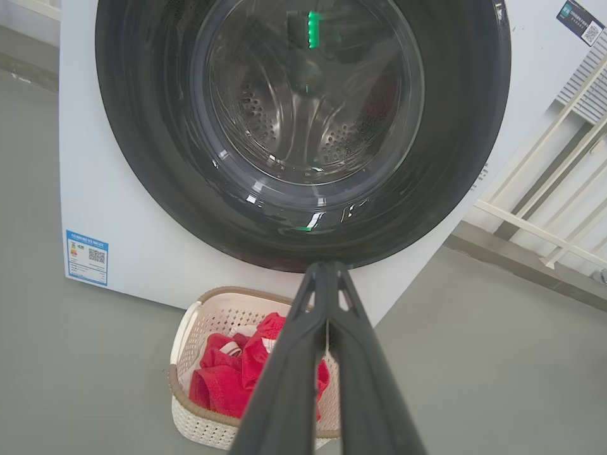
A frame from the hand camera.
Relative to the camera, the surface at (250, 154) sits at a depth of 19.7 in.
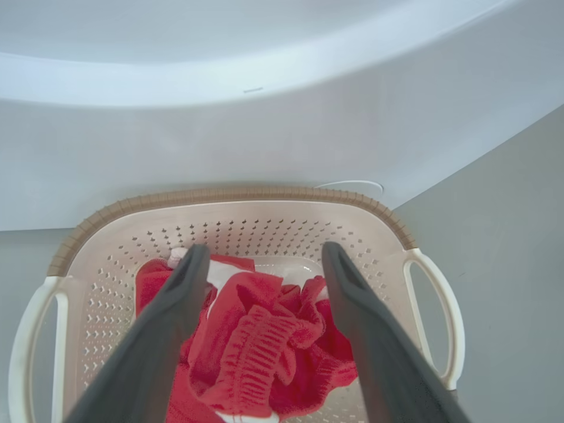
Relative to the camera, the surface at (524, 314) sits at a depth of 18.9 in.
